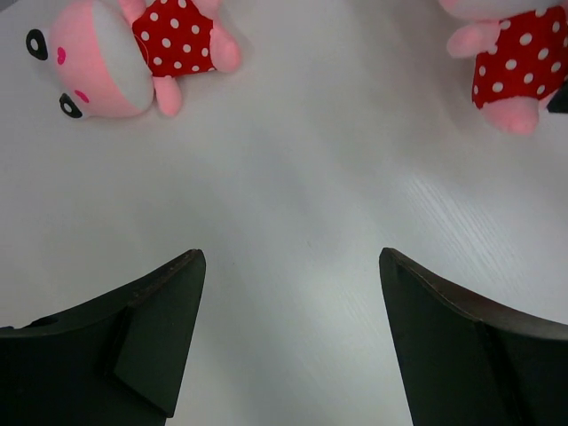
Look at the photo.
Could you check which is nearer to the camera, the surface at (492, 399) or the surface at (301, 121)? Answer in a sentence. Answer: Comparing the surface at (492, 399) with the surface at (301, 121), the nearer to the camera is the surface at (492, 399).
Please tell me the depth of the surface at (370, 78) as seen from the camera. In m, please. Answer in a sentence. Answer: The surface at (370, 78) lies at roughly 0.384 m from the camera.
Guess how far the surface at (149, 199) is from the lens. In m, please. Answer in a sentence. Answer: Relative to the camera, the surface at (149, 199) sits at a depth of 0.389 m.
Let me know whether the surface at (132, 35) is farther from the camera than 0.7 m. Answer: No.
